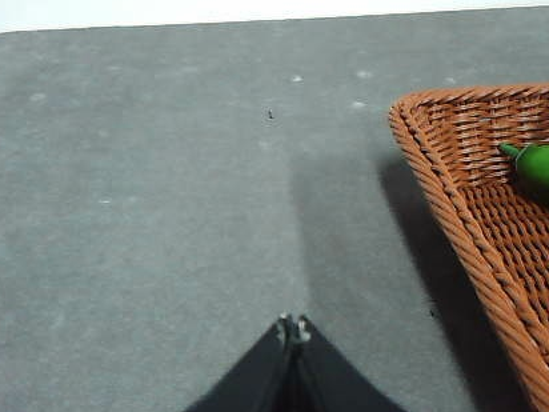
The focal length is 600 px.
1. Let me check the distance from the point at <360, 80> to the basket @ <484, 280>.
Straight line: 0.371 m.
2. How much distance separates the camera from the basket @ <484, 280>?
About 0.226 m.
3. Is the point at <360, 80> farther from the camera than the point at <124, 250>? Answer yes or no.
Yes.
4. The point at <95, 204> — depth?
Depth: 0.400 m.
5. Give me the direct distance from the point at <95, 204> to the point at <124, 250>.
About 0.059 m apart.
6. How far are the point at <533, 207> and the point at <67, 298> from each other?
I'd say 0.268 m.
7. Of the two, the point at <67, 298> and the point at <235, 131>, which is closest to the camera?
Closer: the point at <67, 298>
